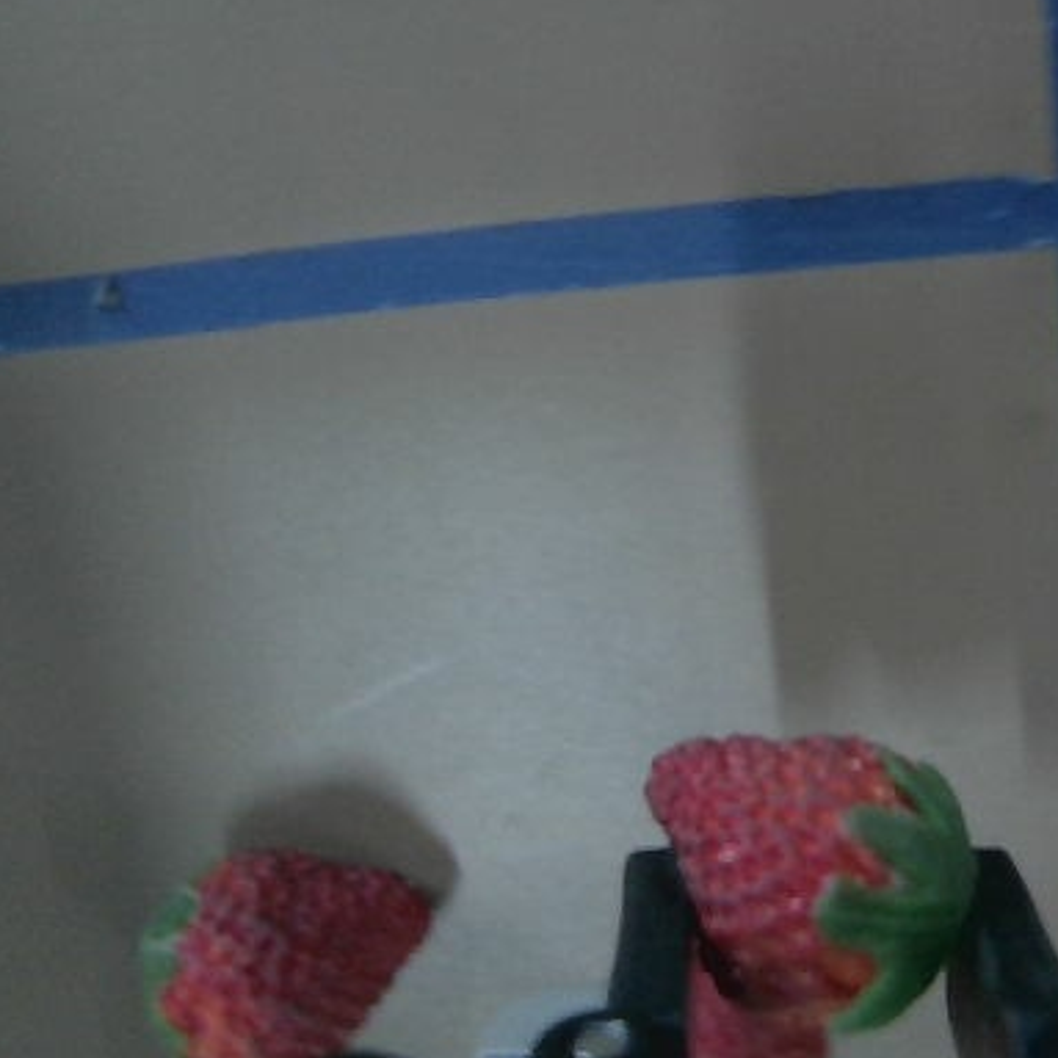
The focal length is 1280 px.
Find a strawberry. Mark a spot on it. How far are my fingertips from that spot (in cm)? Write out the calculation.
Where the fingertips would meet: pixel (819, 930), depth ≈ 16.0 cm
Strawberry: pixel (272, 954), depth ≈ 17.6 cm
Forward = object depth − fingertip depth = 17.6 − 16.0 = 1.6 cm
Right of the fingertips ≈ -7.4 cm
Down from the fingertips ≈ 0.9 cm
Distance = √(forward² + right² + down²) = √(1.6² + (-7.4)² + 0.9²) = 7.6 cm
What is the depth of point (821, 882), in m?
0.13
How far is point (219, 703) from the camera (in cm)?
19.5
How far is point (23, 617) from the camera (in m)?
0.20
